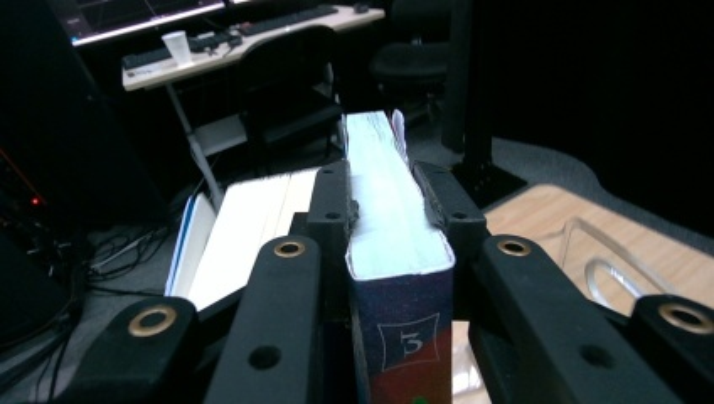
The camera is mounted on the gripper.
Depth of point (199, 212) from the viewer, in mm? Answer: 193 mm.
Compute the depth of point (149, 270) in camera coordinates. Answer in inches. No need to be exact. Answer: The depth is 59 in.
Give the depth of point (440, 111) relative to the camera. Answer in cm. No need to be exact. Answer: Approximately 203 cm.
